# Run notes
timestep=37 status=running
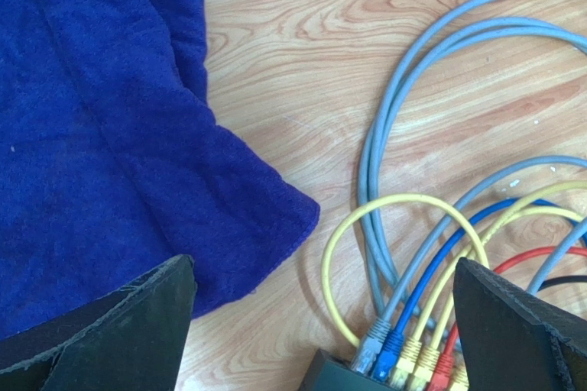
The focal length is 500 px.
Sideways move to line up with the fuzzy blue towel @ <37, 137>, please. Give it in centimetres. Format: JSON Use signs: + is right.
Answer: {"right_cm": -18}
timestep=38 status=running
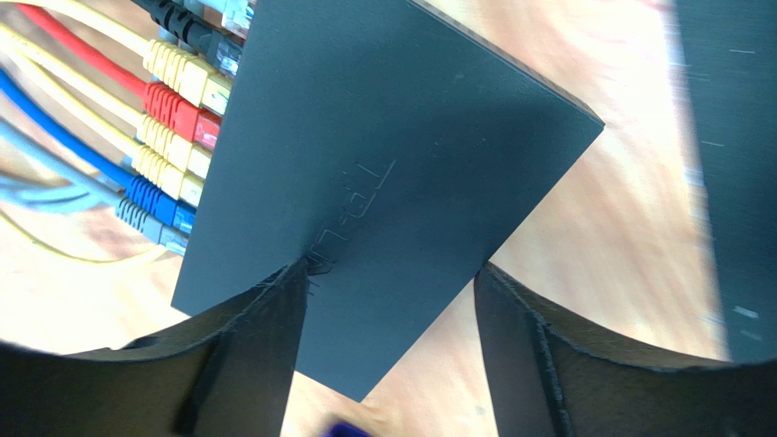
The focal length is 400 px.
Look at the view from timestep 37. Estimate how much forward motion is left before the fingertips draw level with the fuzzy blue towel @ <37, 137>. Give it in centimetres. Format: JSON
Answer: {"estimate_cm": 15}
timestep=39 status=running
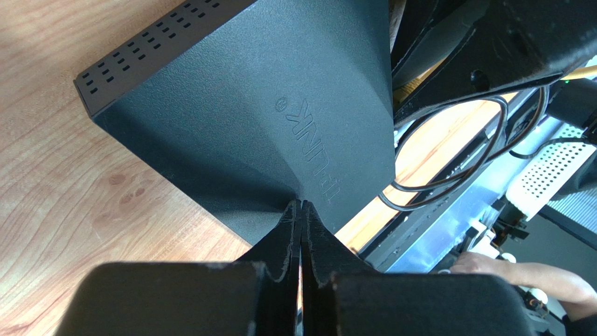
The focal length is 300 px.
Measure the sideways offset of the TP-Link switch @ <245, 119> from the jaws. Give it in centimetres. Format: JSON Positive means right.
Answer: {"right_cm": -2}
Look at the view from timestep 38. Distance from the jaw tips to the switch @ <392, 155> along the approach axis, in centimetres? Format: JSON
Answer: {"estimate_cm": 2}
